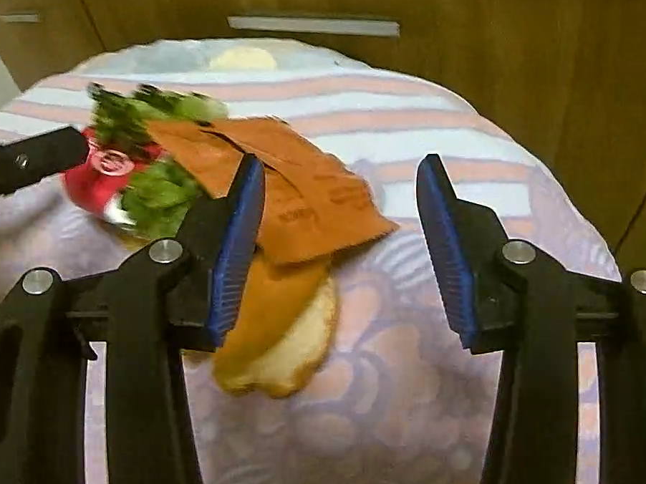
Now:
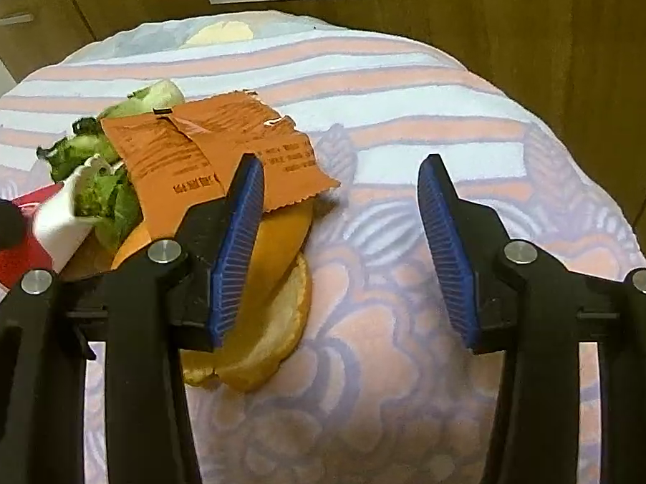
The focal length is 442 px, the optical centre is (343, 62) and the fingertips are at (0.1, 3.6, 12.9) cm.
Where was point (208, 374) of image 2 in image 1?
[250, 382]
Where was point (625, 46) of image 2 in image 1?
[622, 100]
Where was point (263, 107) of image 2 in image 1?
[302, 141]
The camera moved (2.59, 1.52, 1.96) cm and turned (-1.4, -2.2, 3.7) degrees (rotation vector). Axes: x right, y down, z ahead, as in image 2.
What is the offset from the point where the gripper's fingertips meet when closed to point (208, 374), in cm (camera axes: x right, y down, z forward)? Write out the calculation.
Same point in image 1: (250, 382)
Lens distortion: too large to triangulate
Depth by eye ≈ 11.9 cm
Right of the camera ≈ -4.6 cm
Down from the camera ≈ 10.8 cm
From the fingertips = (right, down, depth) - fingertips = (-4.6, 10.8, 11.9) - (0.1, 3.6, 12.9) = (-4.7, 7.2, -1.0) cm
Would closing now pinch that exact spot? no
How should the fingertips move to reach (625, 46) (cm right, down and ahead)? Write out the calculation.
Same point in image 1: (622, 100)
Lens distortion: too large to triangulate
Depth by eye ≈ 25.5 cm
Right of the camera ≈ 19.1 cm
Down from the camera ≈ -1.1 cm
From the fingertips = (right, down, depth) - fingertips = (19.1, -1.1, 25.5) - (0.1, 3.6, 12.9) = (19.0, -4.7, 12.6) cm
Would closing now pinch that exact spot? no
